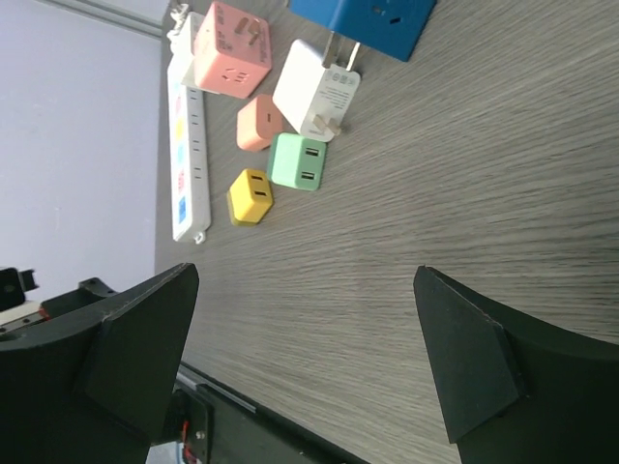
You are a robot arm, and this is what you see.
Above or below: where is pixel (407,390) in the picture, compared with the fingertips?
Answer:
Below
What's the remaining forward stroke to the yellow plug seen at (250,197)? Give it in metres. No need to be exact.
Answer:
Approximately 0.16 metres
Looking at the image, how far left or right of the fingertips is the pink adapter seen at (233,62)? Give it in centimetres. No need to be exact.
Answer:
Left: 7 centimetres
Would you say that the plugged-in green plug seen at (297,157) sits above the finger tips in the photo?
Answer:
Yes
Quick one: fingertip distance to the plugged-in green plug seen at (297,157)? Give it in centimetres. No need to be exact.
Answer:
Approximately 15 centimetres
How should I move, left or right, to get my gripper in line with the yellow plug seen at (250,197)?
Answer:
Left
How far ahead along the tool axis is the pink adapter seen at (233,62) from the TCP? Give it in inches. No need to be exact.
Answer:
Approximately 11 inches
